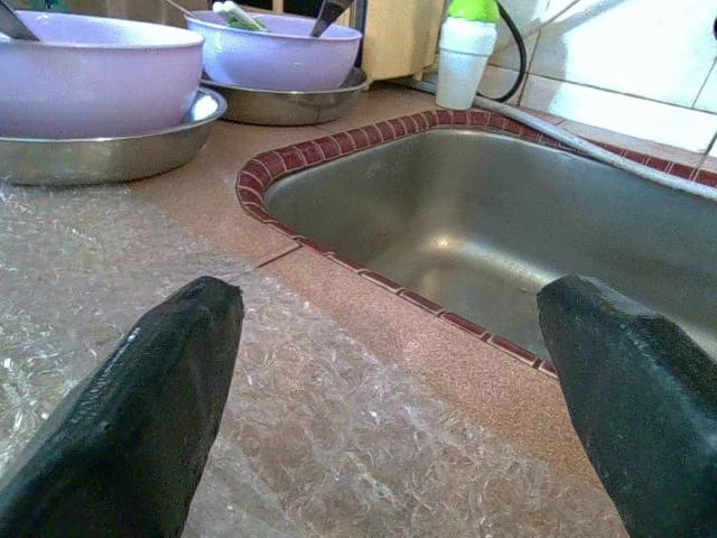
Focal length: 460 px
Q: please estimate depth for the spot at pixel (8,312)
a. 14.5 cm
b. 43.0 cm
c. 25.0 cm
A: a
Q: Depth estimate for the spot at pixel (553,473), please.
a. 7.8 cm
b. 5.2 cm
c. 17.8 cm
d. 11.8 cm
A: d
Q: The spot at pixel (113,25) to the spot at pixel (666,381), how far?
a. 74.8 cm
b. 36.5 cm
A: b
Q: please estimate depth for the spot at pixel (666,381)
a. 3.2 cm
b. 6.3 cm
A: b
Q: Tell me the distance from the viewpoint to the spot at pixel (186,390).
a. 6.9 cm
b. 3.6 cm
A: a
